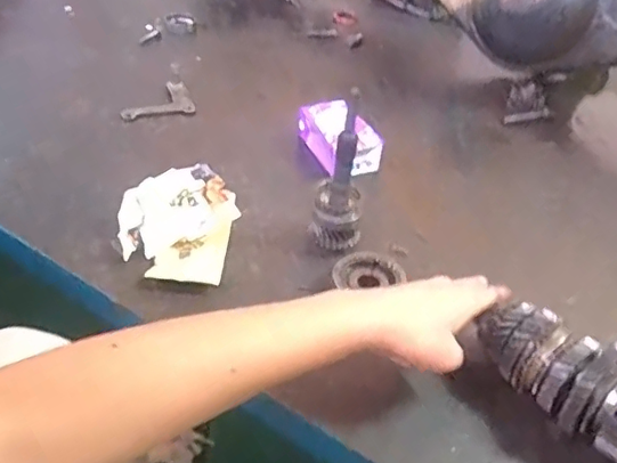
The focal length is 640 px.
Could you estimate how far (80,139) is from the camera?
31.21 inches

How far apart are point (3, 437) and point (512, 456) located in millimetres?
364

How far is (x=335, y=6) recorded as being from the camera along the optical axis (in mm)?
1212

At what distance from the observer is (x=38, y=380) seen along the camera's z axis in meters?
0.335

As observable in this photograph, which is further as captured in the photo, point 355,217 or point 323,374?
point 355,217

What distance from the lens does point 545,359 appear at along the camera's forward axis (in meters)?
0.499

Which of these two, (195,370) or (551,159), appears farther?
(551,159)

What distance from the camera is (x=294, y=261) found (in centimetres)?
64.9

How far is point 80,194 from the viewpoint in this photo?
0.682 meters

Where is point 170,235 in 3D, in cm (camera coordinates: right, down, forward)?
(-13.8, 0.4, 63.7)

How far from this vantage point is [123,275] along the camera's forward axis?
1.986 feet

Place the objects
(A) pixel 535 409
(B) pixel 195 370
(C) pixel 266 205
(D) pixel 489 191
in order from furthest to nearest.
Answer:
(D) pixel 489 191
(C) pixel 266 205
(A) pixel 535 409
(B) pixel 195 370

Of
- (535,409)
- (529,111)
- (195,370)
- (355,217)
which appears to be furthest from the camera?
(529,111)

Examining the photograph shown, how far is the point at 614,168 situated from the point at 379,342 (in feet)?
1.793

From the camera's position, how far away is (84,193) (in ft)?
2.232

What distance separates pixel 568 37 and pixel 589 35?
0.083ft

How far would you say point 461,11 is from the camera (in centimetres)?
97.2

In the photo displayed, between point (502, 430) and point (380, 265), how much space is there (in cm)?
19.2

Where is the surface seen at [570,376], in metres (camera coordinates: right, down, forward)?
(0.198, 0.110, 0.482)

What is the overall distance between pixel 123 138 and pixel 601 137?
25.65 inches

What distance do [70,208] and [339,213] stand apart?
11.10 inches

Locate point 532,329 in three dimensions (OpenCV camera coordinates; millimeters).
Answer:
(180, 79, 513)

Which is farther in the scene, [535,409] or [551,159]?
[551,159]
